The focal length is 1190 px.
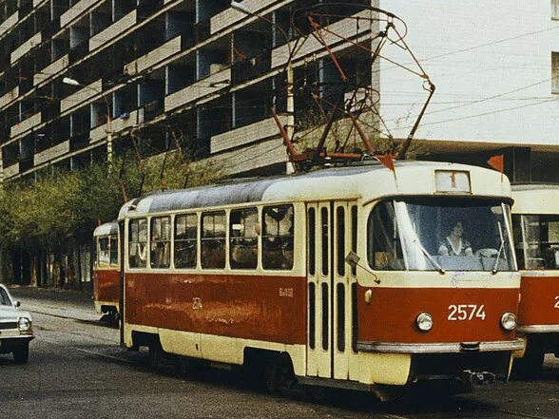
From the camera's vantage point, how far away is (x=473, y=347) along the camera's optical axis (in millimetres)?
13078

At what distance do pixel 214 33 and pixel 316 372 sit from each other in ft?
131

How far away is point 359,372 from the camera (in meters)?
13.4

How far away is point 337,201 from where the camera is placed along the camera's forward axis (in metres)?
14.0

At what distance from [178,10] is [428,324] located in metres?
48.0

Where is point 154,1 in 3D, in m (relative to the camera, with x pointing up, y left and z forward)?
(10.64, 6.37, 61.77)

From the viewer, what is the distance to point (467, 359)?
13.3 meters

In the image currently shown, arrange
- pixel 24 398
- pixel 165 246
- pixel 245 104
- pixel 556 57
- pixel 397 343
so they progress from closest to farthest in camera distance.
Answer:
pixel 397 343 < pixel 24 398 < pixel 165 246 < pixel 556 57 < pixel 245 104

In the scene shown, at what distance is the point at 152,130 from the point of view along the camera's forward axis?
6100cm

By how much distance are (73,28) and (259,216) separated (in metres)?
63.7

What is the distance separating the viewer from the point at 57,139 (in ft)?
263

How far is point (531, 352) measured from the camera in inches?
711

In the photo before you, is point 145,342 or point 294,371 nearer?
point 294,371

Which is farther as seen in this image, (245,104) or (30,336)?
(245,104)

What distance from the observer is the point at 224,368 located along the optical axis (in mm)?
16950

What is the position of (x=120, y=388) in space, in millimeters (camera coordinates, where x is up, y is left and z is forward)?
(-2489, 2213, 16693)

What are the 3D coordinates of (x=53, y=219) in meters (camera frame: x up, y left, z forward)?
(-0.54, 11.36, 60.90)

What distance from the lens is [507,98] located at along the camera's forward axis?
131 ft

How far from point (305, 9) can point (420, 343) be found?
1197 centimetres

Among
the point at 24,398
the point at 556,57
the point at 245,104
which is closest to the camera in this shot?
the point at 24,398

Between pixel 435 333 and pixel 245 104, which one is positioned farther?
pixel 245 104

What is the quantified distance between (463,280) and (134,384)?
6068 millimetres

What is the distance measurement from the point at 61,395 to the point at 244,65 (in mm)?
34772
